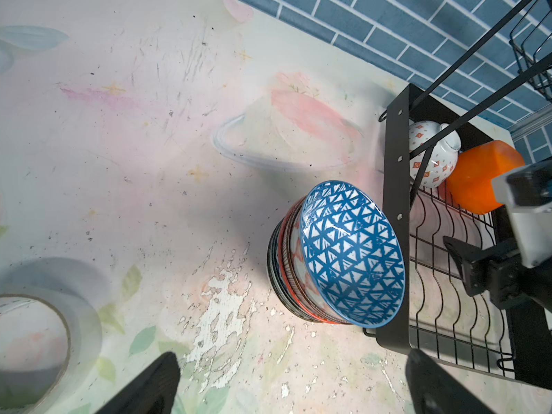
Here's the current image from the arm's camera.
The distance separating the top bowl at 352,255 from the fingertips is 16.4cm.
